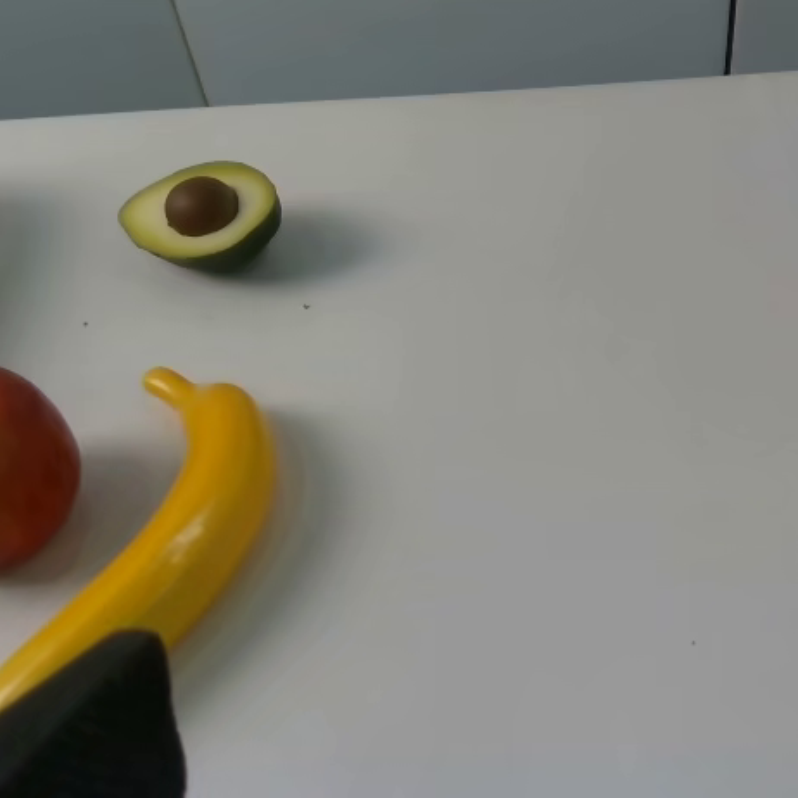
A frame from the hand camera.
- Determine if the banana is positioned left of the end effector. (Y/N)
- Y.
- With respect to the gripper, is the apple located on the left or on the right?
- Left.
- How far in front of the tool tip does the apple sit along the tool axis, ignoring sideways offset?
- 271 mm.
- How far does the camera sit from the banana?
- 412 mm.
